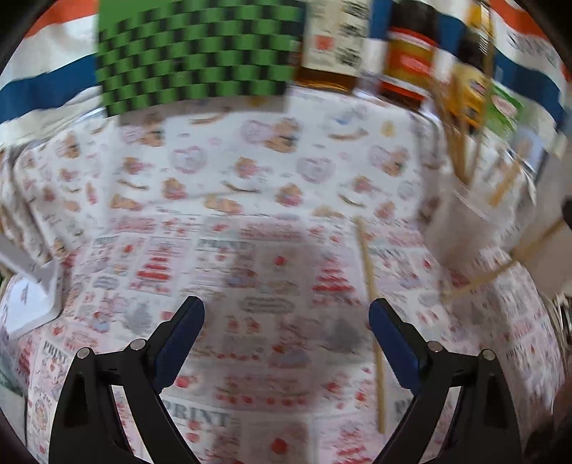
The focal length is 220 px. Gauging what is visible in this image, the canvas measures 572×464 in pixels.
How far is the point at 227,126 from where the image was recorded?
0.590ft

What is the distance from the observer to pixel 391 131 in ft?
0.624

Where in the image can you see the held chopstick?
(499, 268)

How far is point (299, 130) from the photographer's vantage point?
0.624 feet

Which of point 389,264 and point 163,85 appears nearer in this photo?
point 163,85

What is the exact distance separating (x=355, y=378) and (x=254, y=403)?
0.077 metres

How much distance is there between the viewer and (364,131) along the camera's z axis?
7.56 inches

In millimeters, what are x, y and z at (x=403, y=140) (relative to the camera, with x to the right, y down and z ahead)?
(130, -107, 198)

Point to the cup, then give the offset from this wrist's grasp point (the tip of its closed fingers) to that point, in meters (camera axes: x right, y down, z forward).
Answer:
(454, 228), offset (0.196, -0.046, 0.067)

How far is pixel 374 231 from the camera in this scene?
259 millimetres

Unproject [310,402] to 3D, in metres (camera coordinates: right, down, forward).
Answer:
(0.018, 0.116, 0.123)

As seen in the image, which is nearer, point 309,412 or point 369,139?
point 309,412

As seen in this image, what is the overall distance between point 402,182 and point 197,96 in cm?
24.2

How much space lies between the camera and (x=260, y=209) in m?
0.260

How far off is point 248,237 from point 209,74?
0.167m

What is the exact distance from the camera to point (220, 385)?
0.127 meters

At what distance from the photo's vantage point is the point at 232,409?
0.375 feet

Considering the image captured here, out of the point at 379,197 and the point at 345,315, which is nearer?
the point at 345,315

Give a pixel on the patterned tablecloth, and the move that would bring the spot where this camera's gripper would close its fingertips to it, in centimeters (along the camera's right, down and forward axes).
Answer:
[250, 271], offset (-3.2, -0.4, 7.4)

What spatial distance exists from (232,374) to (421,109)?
337 mm
